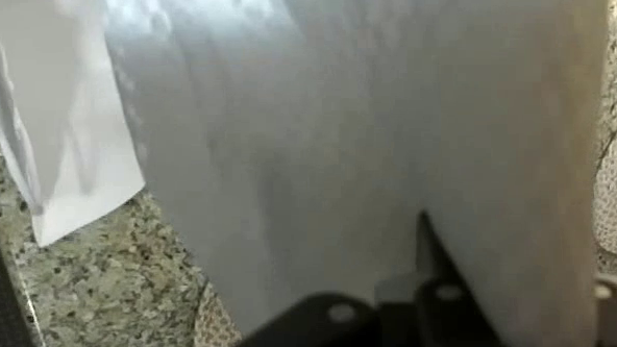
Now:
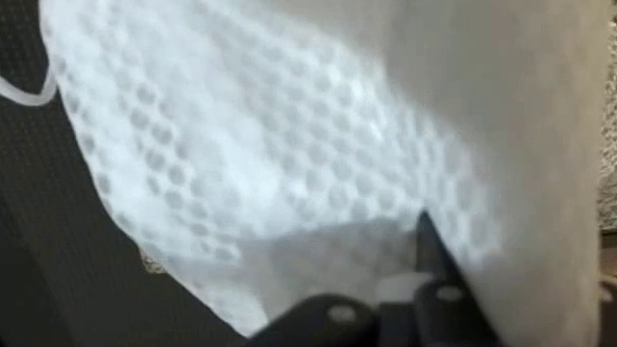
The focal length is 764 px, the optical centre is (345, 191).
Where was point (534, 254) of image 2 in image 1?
moved
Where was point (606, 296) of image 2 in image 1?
on the gripper
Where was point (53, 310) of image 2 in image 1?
out of view
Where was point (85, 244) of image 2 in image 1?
out of view
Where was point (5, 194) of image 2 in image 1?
out of view
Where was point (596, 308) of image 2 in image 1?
on the gripper
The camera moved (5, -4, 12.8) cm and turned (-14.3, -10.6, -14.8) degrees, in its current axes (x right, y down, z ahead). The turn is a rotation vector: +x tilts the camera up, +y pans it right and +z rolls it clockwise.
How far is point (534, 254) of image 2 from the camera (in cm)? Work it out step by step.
Same point in image 1: it moved, so can't triangulate
Estimated depth ≈ 12.2 cm
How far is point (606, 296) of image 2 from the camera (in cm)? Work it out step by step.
Same point in image 1: it moves with the camera, so can't triangulate
Estimated depth ≈ 12.7 cm
